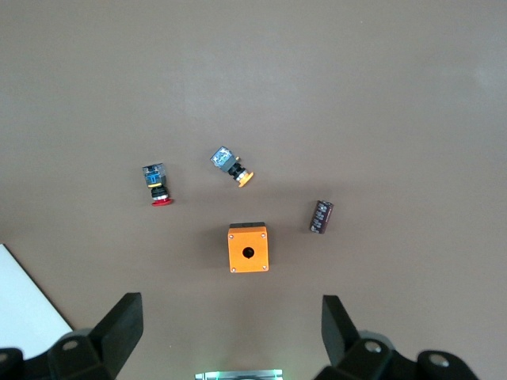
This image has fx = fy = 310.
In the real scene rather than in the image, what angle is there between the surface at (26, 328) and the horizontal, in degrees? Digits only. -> 88
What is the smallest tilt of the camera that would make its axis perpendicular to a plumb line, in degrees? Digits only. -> 79
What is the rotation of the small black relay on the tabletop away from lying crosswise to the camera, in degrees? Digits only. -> 73
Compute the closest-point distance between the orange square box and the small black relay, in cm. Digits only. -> 8.8
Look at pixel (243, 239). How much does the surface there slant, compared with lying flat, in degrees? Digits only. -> 6
